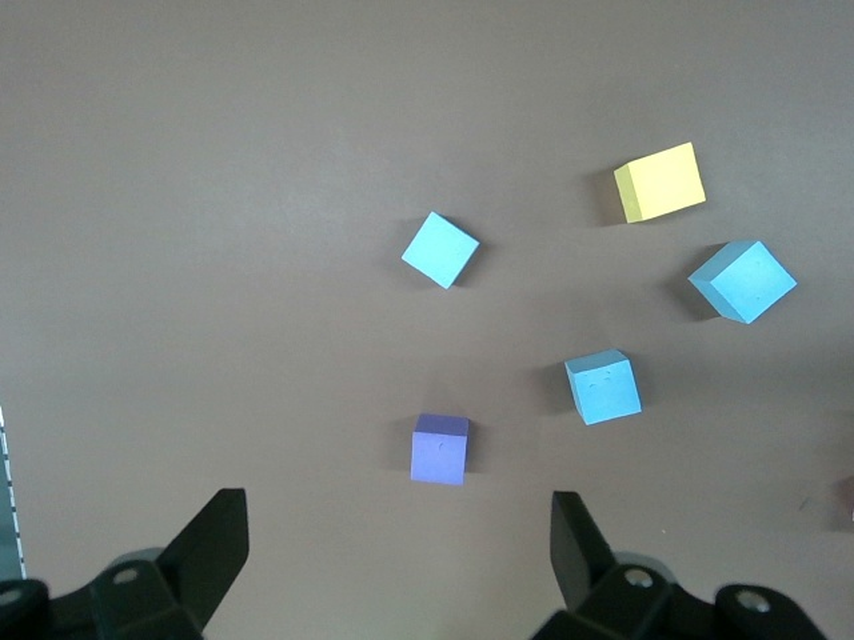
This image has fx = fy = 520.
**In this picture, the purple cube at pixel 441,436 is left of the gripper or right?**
Right

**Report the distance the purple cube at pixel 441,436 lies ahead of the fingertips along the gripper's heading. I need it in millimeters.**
408mm

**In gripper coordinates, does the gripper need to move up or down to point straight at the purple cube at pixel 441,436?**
Down

